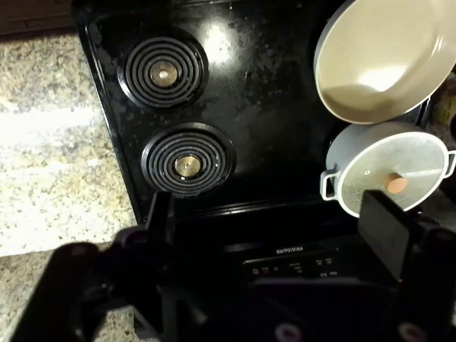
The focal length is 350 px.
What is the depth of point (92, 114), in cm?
83.1
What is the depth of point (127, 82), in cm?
73.0
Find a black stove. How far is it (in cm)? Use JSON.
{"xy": [224, 128], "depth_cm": 83.3}
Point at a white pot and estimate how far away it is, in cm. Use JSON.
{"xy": [384, 148], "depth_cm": 81.6}
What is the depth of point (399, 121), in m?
0.809
